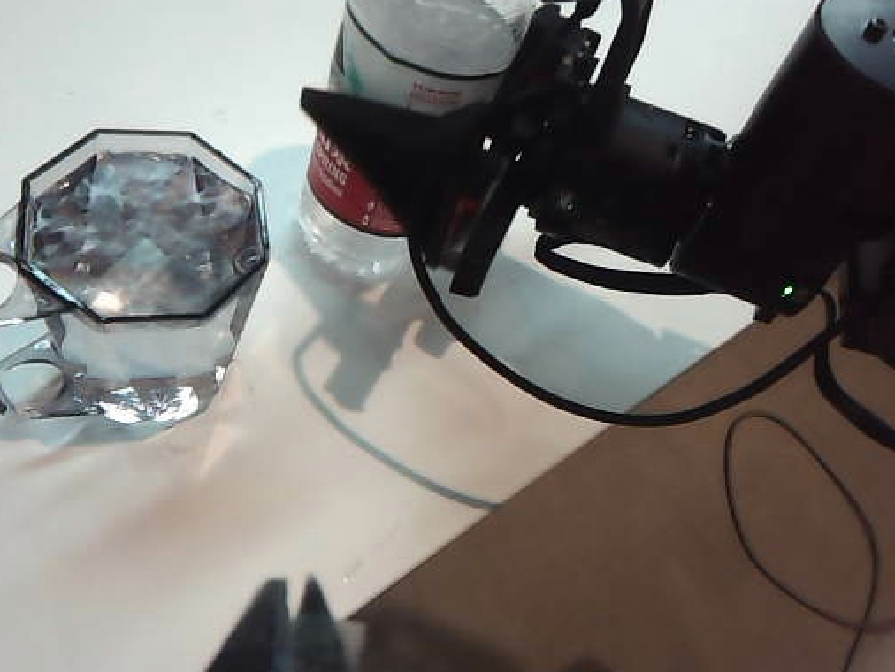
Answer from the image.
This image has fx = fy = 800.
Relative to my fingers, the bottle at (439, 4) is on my right.
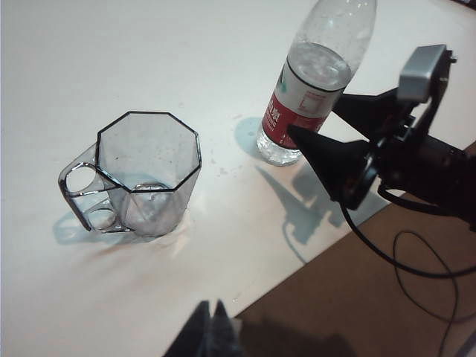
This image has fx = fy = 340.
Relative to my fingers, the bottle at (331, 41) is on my right.
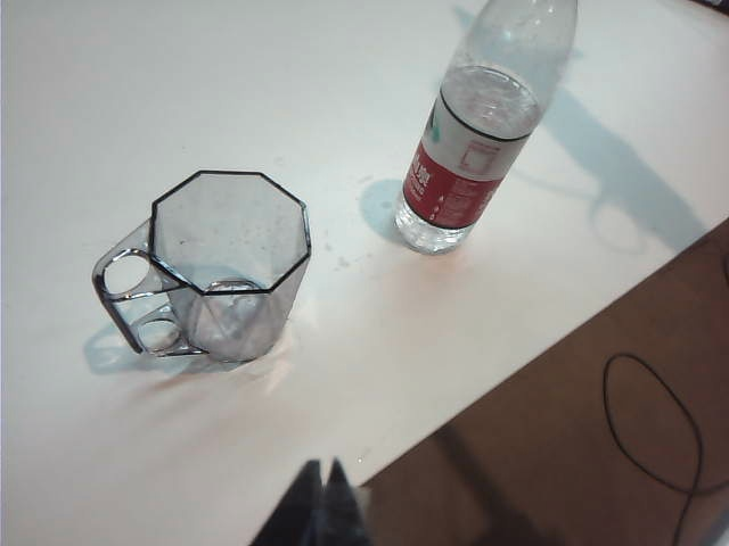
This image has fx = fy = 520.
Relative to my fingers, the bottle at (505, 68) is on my right.
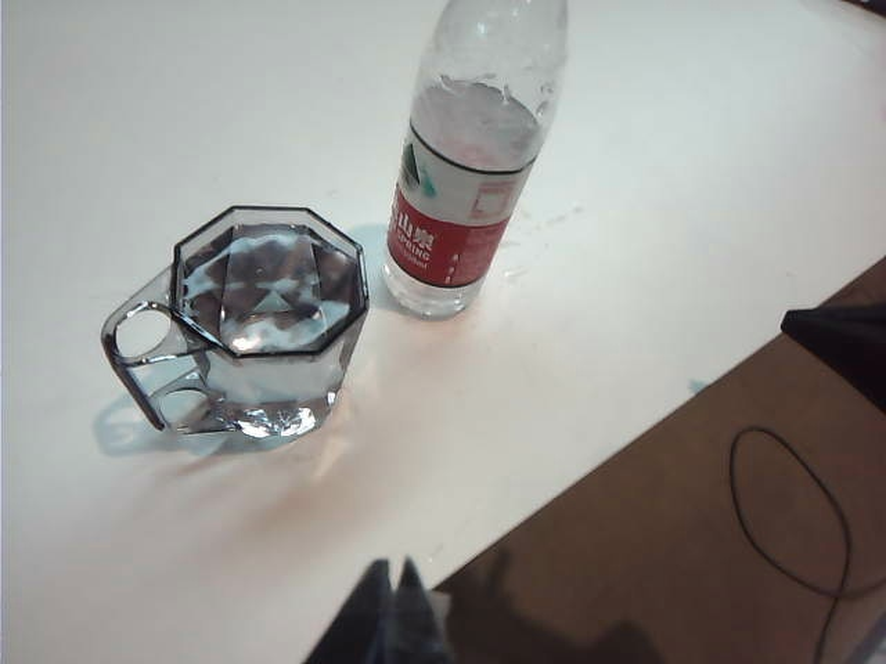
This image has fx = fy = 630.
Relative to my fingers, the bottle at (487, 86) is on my right.
